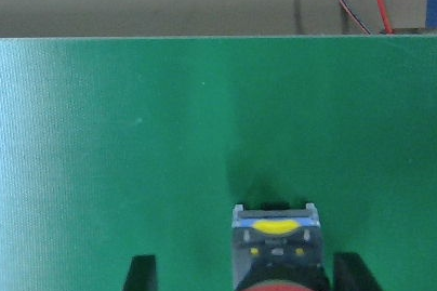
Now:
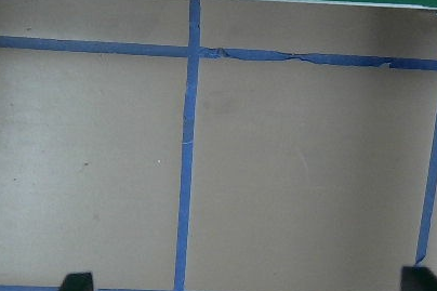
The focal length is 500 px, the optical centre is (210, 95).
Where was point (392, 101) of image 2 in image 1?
out of view
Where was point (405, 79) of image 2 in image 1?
out of view
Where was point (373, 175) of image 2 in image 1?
out of view
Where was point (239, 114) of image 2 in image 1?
out of view
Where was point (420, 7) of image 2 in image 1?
out of view
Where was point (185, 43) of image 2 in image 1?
out of view
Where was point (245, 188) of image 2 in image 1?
out of view
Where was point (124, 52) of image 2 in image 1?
out of view
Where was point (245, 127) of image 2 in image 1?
out of view
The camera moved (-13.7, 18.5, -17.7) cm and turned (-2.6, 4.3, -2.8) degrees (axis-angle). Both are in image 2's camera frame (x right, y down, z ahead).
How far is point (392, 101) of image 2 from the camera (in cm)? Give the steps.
Match in image 1: out of view, so can't triangulate
Depth: about 46.8 cm
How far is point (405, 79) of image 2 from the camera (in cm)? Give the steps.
Match in image 1: out of view, so can't triangulate
Depth: about 46.5 cm
